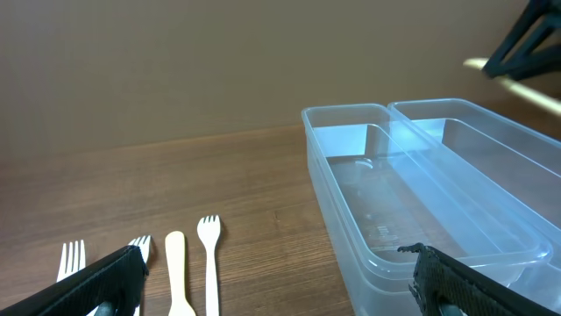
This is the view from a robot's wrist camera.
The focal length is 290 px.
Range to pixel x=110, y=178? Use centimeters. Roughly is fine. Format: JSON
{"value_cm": 48}

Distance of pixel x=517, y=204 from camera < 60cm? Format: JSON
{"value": true}

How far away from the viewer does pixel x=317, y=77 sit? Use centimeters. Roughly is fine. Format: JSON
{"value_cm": 61}

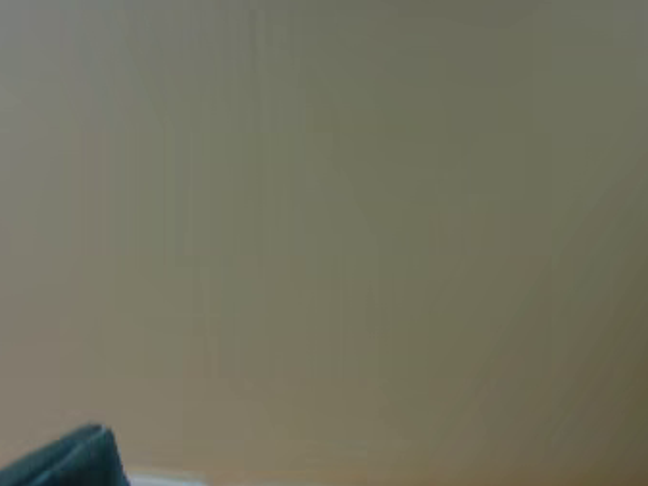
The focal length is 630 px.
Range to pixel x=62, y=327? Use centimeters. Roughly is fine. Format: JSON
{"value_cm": 75}

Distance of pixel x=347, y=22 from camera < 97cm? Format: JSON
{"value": true}

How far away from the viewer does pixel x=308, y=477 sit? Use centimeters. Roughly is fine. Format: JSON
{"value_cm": 73}

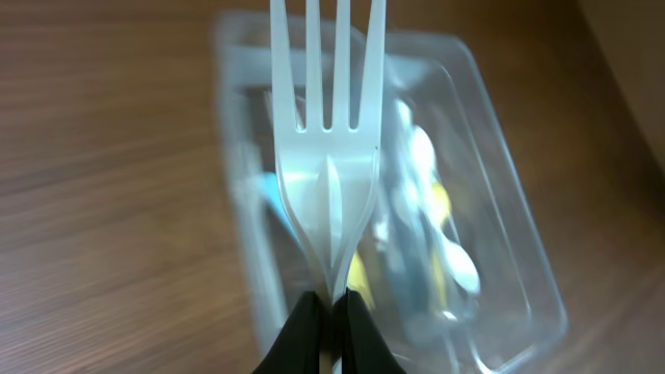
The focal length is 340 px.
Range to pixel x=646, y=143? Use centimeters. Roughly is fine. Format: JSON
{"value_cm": 73}

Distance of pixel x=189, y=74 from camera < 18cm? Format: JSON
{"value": false}

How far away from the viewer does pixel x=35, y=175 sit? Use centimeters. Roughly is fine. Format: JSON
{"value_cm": 26}

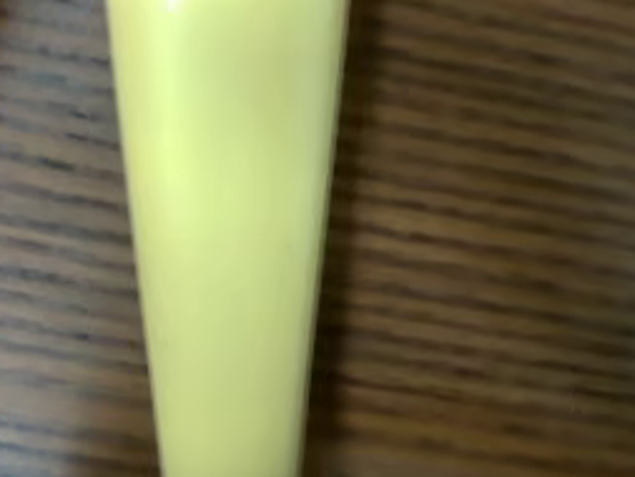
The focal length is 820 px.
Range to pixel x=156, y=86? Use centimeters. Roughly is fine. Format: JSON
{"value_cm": 7}

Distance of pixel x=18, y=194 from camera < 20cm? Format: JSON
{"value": true}

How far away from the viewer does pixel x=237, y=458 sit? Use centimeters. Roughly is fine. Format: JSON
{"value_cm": 8}

